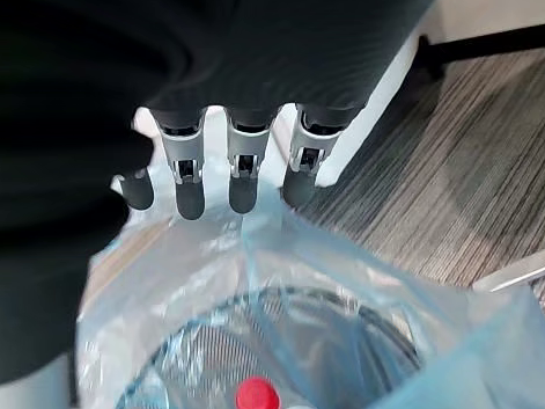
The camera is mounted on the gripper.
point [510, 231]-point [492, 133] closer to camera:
Point [510, 231]
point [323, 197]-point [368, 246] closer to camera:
Point [368, 246]
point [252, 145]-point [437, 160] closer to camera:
Point [252, 145]
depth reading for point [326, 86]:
6.5 centimetres
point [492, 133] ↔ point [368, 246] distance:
29.2 centimetres
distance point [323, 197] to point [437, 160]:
20.0 centimetres
